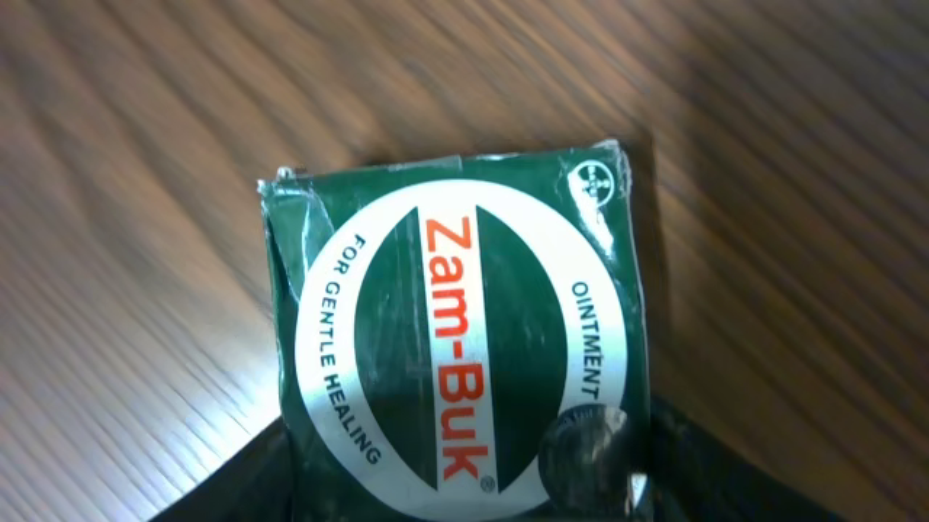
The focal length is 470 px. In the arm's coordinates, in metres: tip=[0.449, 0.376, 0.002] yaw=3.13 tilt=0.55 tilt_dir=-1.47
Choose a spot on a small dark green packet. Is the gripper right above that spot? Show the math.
Small dark green packet: pixel (459, 306)
Spot straight below the gripper: (459, 431)
Error right in the image ≈ 0.002 m
Error up in the image ≈ 0.025 m
Image right, in the arm's axes = (cos(yaw), sin(yaw)) = (cos(3.13), sin(3.13)) = (-1.000, 0.012)
Image up, in the arm's axes = (-sin(yaw), cos(yaw)) = (-0.012, -1.000)
Move = error right · image right + error up · image up = 0.002 · (-1.000, 0.012) + 0.025 · (-0.012, -1.000) = (-0.002, -0.025) m
Goal = tip + move = (0.449, 0.376) + (-0.002, -0.025) = (0.447, 0.351) m
Distance to move = √((-0.002)² + (-0.025)²) = 0.025 m
Lined up (within 0.02 m)? 0.025 ≥ 0.02, so no
